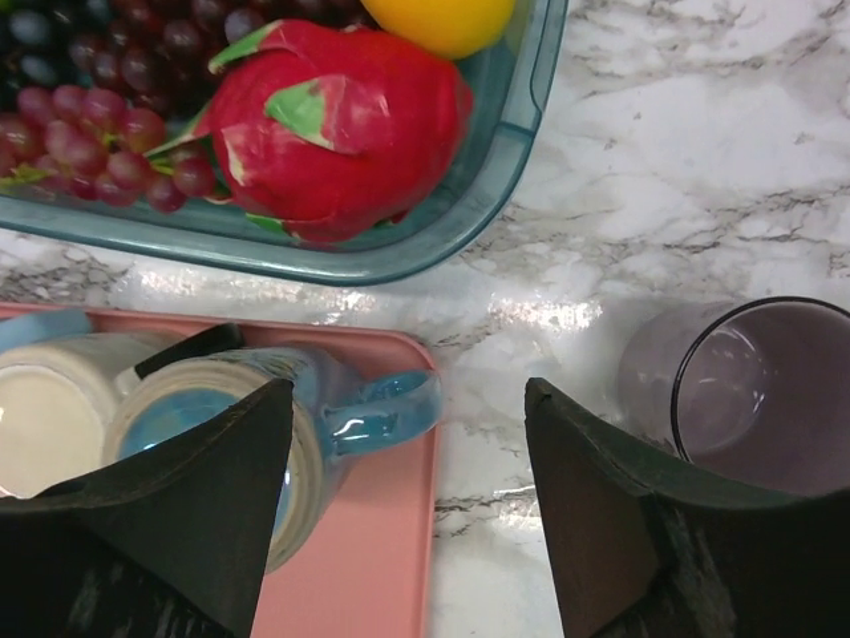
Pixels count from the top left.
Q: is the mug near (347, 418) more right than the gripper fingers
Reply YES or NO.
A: NO.
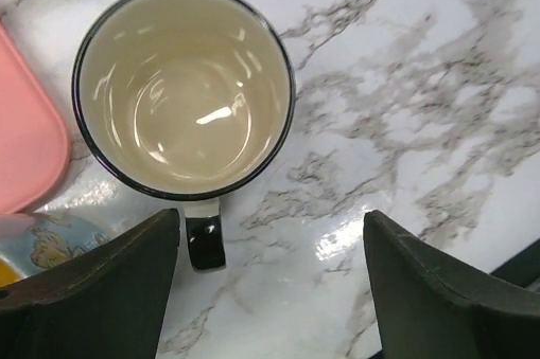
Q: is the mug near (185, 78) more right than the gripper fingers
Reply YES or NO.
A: NO.
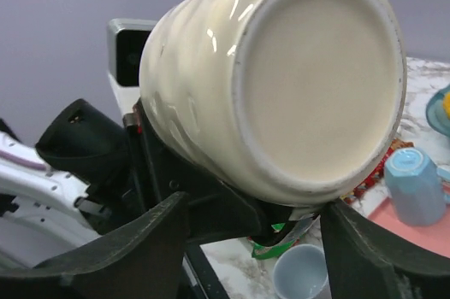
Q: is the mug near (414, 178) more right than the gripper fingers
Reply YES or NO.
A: YES.
